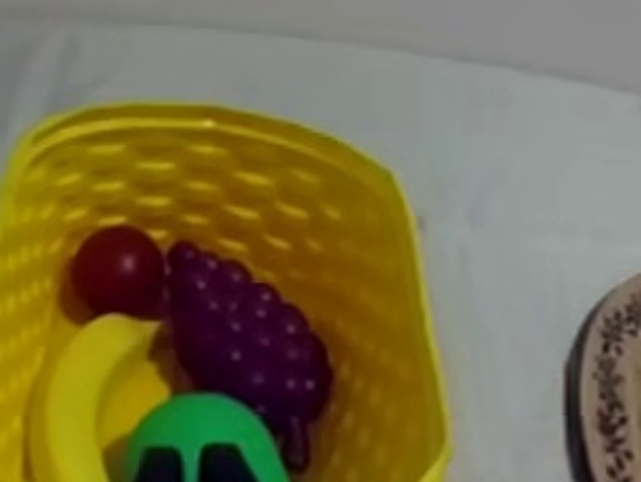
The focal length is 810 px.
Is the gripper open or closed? The gripper looks nearly closed, with only a small gap between its dark fingertips.
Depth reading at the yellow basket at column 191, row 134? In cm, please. 40.9 centimeters
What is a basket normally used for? It is used for holding or carrying things.
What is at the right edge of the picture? A round object with a dark speckled pattern
